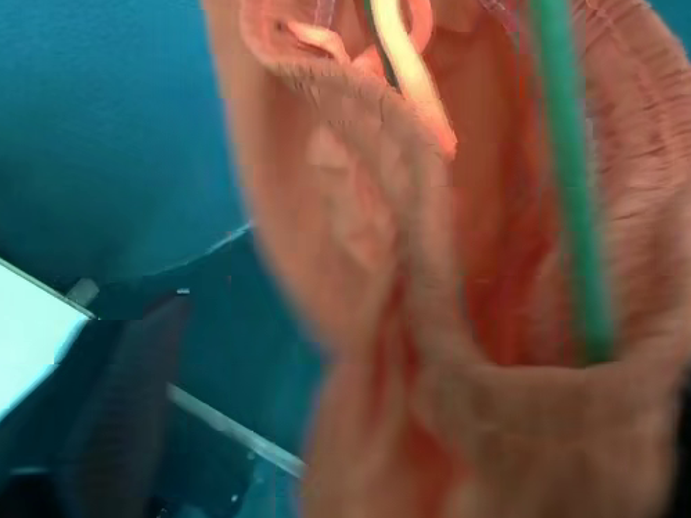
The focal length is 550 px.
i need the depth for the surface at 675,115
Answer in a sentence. It's 3.2 inches away.
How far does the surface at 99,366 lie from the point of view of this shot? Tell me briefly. Looks like 2.8 inches.
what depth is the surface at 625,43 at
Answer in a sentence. I'd estimate 3.6 inches.
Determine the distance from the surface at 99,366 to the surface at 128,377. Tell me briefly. About 0.2 inches, straight-line.
